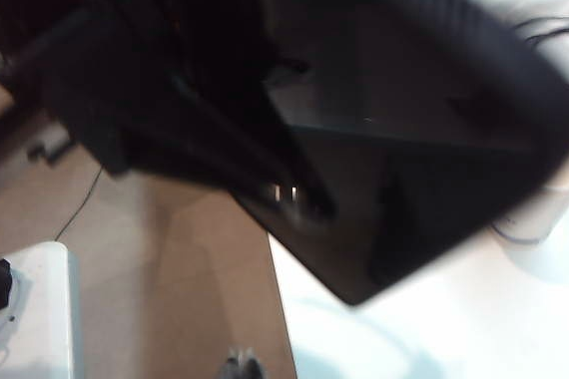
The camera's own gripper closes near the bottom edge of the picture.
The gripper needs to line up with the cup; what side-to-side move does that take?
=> Right 19.5 cm.
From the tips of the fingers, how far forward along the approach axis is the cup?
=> 22.8 cm.
